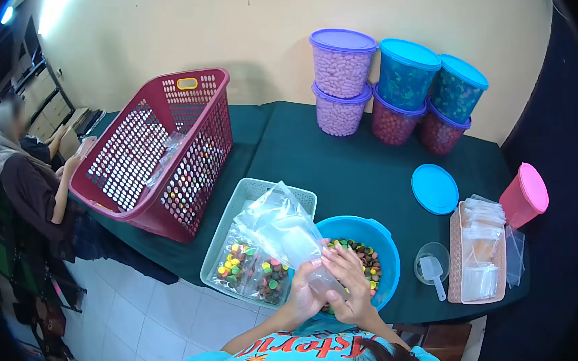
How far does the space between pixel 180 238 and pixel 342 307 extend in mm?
504

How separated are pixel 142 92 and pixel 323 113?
0.726 m

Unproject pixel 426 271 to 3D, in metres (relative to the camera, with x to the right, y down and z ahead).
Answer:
(0.379, 0.256, 0.443)

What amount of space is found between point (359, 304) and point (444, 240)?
47.2 centimetres

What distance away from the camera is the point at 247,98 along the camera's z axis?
3.054ft

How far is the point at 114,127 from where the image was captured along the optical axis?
52.7cm

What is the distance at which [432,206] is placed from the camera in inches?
22.29

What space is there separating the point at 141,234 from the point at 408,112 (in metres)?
0.987

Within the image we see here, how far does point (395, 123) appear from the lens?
2.074 ft

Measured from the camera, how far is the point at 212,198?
0.661 m

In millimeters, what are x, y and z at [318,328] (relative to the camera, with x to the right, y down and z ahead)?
(58, 287, 326)

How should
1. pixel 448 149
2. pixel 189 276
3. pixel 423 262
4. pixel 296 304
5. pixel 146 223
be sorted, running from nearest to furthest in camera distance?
pixel 296 304 → pixel 146 223 → pixel 423 262 → pixel 189 276 → pixel 448 149

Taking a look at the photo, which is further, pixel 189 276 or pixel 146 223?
pixel 189 276

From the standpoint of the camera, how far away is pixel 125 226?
54.6 cm

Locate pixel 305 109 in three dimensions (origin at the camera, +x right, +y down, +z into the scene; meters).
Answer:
(0.071, -0.301, 0.843)

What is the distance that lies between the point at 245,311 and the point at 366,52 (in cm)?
137.4

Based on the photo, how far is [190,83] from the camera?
64.8 centimetres

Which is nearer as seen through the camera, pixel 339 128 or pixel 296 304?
pixel 296 304

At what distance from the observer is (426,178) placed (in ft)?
2.025

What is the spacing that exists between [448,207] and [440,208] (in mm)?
39

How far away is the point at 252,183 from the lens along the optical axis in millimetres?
602

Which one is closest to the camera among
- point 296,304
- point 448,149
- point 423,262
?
point 296,304

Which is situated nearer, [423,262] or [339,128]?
[423,262]
